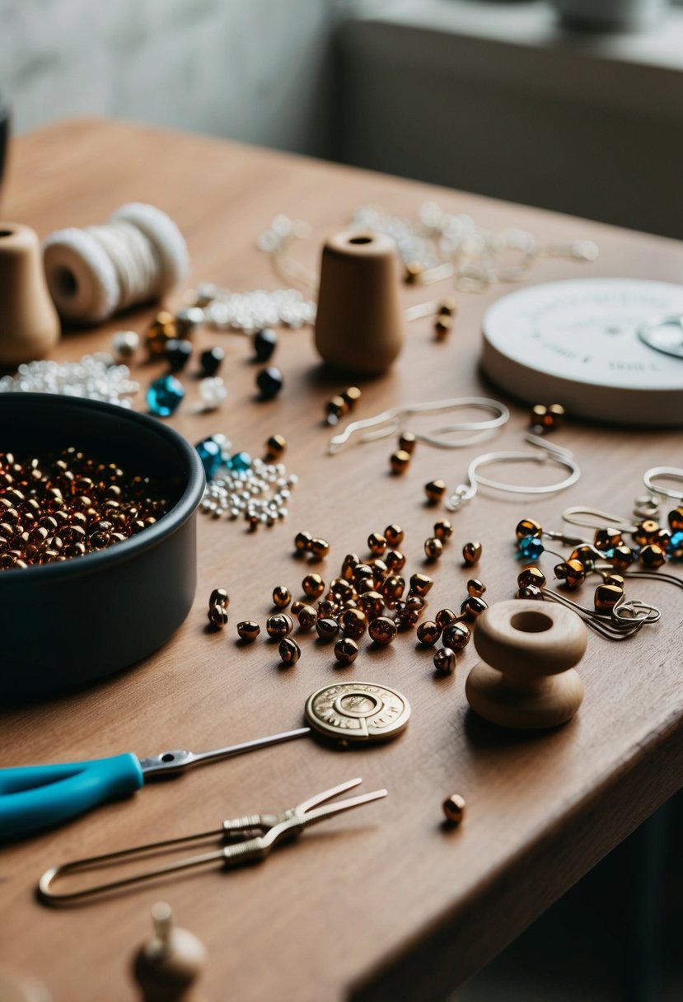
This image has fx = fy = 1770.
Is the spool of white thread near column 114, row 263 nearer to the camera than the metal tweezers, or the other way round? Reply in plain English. It looks like the metal tweezers is nearer.
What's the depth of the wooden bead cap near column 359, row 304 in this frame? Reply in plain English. Maybe 668mm.
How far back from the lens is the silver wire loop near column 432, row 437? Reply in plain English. I'd estimate 643mm.
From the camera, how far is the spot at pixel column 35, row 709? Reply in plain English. I'd say 507mm.
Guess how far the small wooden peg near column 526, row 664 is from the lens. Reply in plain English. It's about 484mm away.
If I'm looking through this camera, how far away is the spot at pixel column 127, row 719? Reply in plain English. 504mm, roughly.
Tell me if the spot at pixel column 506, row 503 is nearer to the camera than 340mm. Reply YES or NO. NO.
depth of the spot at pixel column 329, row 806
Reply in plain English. 475mm, roughly.
